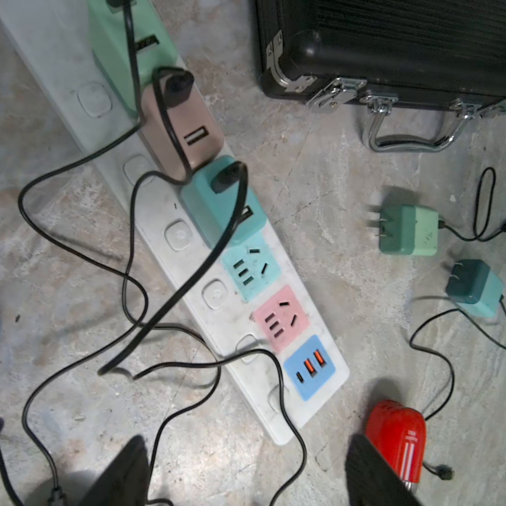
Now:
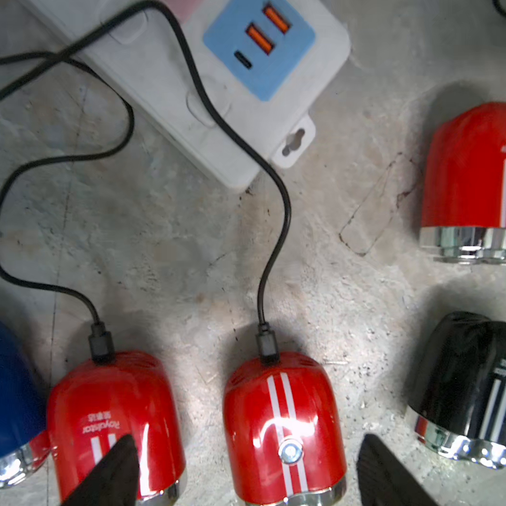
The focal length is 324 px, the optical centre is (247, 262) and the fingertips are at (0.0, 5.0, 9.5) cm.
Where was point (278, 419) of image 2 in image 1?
out of view
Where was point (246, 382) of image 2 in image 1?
out of view
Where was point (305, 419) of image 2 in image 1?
out of view
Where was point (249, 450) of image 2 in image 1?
out of view
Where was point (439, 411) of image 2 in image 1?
out of view
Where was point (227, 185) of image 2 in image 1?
[275, 443]
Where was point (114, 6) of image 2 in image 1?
[245, 341]
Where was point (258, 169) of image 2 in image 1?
[293, 436]
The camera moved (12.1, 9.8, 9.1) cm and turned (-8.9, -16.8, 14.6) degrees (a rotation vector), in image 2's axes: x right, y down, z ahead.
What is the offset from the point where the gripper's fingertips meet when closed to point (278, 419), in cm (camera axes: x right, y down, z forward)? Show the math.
Match in image 1: out of view, so can't triangulate
Depth ≈ 14.4 cm
Right of the camera ≈ 1.4 cm
Down from the camera ≈ 6.6 cm
From the fingertips = (right, down, depth) − fingertips = (1.4, 6.6, 14.4) − (0.0, 5.0, 9.5) = (1.4, 1.6, 4.9) cm
Between the fingers? no
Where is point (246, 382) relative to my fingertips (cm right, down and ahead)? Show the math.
Match in image 1: out of view, so can't triangulate
Depth ≈ 14.9 cm
Right of the camera ≈ 0.0 cm
Down from the camera ≈ 5.2 cm
From the fingertips = (right, down, depth) − fingertips = (0.0, 5.2, 14.9) − (0.0, 5.0, 9.5) = (0.0, 0.2, 5.4) cm
Between the fingers? no
